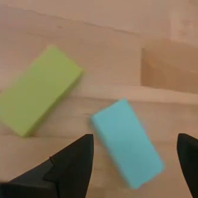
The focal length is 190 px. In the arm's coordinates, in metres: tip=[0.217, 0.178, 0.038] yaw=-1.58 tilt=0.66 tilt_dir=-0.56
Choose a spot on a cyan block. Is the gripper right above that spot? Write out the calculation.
Cyan block: at (127, 142)
Where the gripper would land: (113, 144)
Offset right in the image ≈ 0.011 m
Offset up in the image ≈ 0.001 m
Image right, in the arm's axes = (cos(yaw), sin(yaw)) = (cos(-1.58), sin(-1.58)) = (-0.009, -1.000)
Image up, in the arm's axes = (-sin(yaw), cos(yaw)) = (1.000, -0.009)
Move = offset right · image right + offset up · image up = 0.011 · (-0.009, -1.000) + 0.001 · (1.000, -0.009) = (0.001, -0.011) m
New position = tip + move = (0.217, 0.178) + (0.001, -0.011) = (0.218, 0.167) m
Length of the move = √(0.001² + (-0.011)²) = 0.011 m
Lined up (within 0.02 m)? 0.011 < 0.02, so yes
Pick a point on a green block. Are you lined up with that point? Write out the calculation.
Green block: at (35, 90)
Where the gripper would land: (113, 144)
Offset right in the image ≈ -0.054 m
Offset up in the image ≈ 0.035 m
Image right, in the arm's axes = (cos(yaw), sin(yaw)) = (cos(-1.58), sin(-1.58)) = (-0.009, -1.000)
Image up, in the arm's axes = (-sin(yaw), cos(yaw)) = (1.000, -0.009)
Move = offset right · image right + offset up · image up = -0.054 · (-0.009, -1.000) + 0.035 · (1.000, -0.009) = (0.035, 0.054) m
New position = tip + move = (0.217, 0.178) + (0.035, 0.054) = (0.252, 0.232) m
Length of the move = √(0.035² + 0.054²) = 0.064 m
Lined up (within 0.02 m)? 0.064 ≥ 0.02, so no
